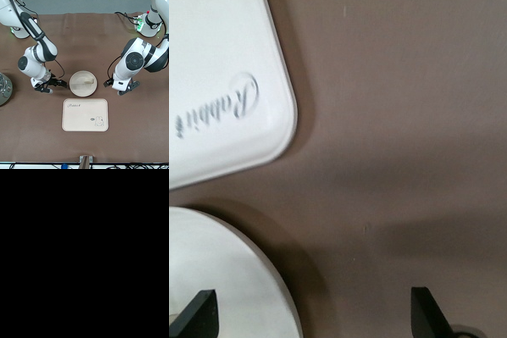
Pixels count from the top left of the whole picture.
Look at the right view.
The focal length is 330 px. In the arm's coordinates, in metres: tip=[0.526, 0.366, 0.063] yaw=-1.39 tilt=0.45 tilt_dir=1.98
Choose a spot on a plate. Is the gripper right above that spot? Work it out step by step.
Plate: at (182, 275)
Where the gripper would land: (358, 246)
Offset right in the image ≈ -0.167 m
Offset up in the image ≈ -0.057 m
Image right, in the arm's axes = (cos(yaw), sin(yaw)) = (cos(-1.39), sin(-1.39)) = (0.180, -0.984)
Image up, in the arm's axes = (-sin(yaw), cos(yaw)) = (0.984, 0.180)
Move = offset right * image right + offset up * image up = -0.167 * (0.180, -0.984) + (-0.057) * (0.984, 0.180) = (-0.086, 0.154) m
Target = tip + move = (0.526, 0.366) + (-0.086, 0.154) = (0.440, 0.520) m
Distance to move = sqrt((-0.086)^2 + 0.154^2) = 0.176 m
Lined up (within 0.02 m)? 0.176 >= 0.02, so no
